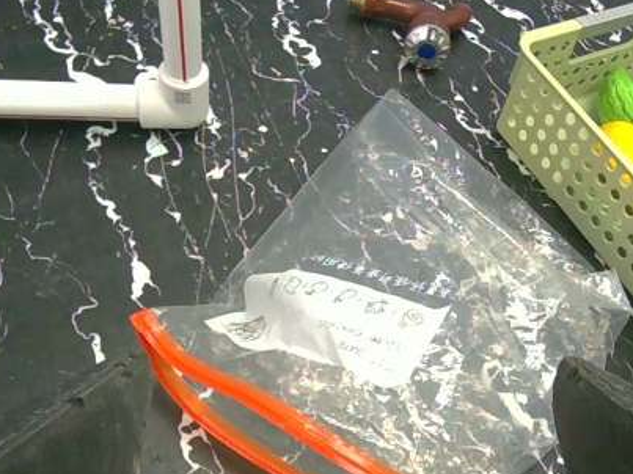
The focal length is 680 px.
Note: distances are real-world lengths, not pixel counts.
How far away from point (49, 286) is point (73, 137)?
0.123 metres

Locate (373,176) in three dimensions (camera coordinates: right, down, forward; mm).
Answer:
(40, -41, 474)

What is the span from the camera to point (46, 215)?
1.492 feet

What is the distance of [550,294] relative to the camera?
17.21 inches

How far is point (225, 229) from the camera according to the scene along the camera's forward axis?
464mm

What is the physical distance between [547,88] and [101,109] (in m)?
0.311

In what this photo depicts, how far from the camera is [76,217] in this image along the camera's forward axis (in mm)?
456

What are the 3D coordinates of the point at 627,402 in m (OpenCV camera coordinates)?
(0.051, 0.027, 0.106)

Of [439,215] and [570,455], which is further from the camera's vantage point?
[439,215]

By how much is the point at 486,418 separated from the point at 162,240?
0.235 metres

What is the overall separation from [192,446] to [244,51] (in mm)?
331

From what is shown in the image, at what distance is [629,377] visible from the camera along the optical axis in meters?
0.433

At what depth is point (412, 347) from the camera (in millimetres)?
318

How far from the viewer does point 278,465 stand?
357mm

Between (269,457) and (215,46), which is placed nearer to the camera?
(269,457)

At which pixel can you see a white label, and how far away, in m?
(343,327), 0.328 m

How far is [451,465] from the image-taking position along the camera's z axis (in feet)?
1.018

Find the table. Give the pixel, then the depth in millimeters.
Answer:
(21, 253), 436 millimeters

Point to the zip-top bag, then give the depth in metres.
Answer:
(413, 283), 0.350 metres

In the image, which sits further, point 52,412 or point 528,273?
point 528,273
